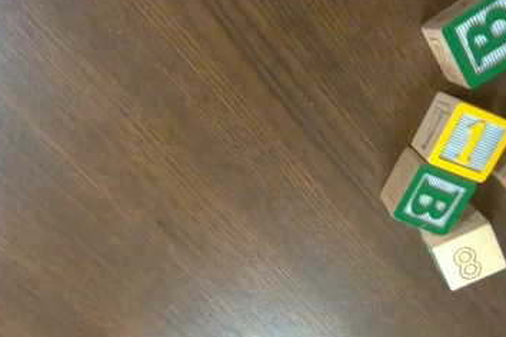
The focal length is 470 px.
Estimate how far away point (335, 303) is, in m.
0.286
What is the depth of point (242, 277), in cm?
28.1
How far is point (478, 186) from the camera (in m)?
0.248
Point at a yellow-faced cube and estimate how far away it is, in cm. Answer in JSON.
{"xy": [462, 137], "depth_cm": 20.8}
